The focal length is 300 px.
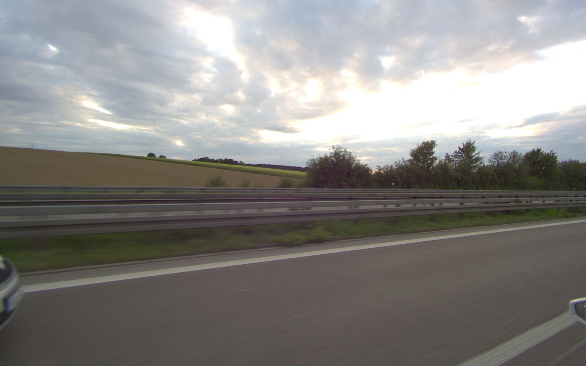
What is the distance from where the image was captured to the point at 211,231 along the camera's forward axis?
7682mm

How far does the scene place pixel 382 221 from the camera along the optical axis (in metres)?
9.86

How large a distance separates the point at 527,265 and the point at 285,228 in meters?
5.39

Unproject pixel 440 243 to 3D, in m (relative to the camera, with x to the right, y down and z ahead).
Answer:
(3.70, 1.42, 7.67)

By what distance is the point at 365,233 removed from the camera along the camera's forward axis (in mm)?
8603

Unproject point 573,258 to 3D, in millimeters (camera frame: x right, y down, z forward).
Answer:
(5825, 1477, 6281)

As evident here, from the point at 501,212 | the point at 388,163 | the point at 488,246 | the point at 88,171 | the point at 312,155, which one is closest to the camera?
the point at 488,246

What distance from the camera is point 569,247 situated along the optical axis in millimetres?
7491

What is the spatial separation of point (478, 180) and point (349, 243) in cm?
5026

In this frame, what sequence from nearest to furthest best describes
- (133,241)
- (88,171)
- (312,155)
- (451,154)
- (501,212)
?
(133,241), (501,212), (312,155), (451,154), (88,171)

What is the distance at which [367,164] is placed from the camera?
3716 centimetres

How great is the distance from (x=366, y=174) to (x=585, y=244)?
94.6 feet

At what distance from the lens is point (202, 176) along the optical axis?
69047 millimetres

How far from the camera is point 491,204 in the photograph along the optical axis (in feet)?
44.4

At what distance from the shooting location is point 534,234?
9415 mm

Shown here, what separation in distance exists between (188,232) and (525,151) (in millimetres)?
80477

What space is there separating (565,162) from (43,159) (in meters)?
127

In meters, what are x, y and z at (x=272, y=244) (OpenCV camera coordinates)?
(-0.52, 1.30, 6.93)

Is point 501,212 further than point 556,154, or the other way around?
point 556,154

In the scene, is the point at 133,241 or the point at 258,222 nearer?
the point at 133,241

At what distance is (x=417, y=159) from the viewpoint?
43173 millimetres

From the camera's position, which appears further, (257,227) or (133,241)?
(257,227)

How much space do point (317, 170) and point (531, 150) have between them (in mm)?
58538
